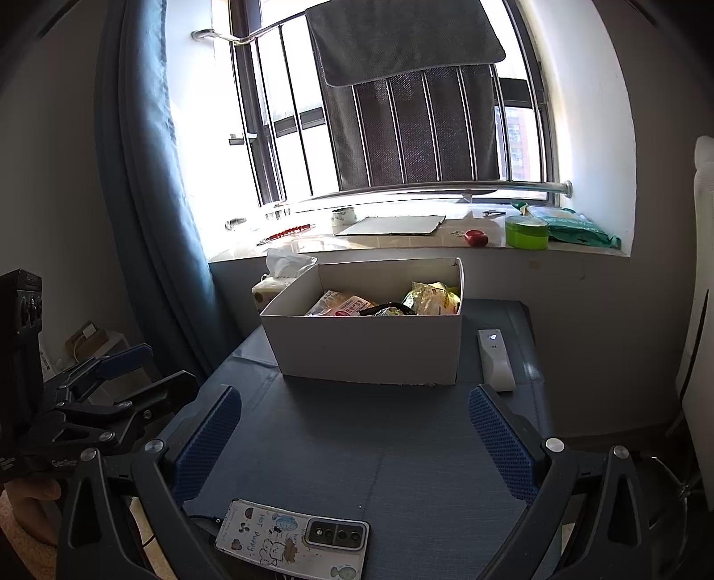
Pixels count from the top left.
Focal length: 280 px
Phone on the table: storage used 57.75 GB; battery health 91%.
The point at (525,285) vs the point at (258,520): how much deeper into the scene is the first? Roughly is fine. ~29 centimeters.
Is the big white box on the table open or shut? The white box is open at the top.
How far is the point at (168,234) from me, looking through this camera? Roughly is fine. ~60 centimeters.
Need depth of the phone case seen at (268,536) from the camera. Roughly is fine. ~20 centimeters.
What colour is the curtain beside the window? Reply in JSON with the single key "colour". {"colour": "blue"}
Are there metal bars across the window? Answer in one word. Yes
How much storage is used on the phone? 57.75 GB
the point at (356,320) vs the point at (562,283), which is further away The point at (562,283).
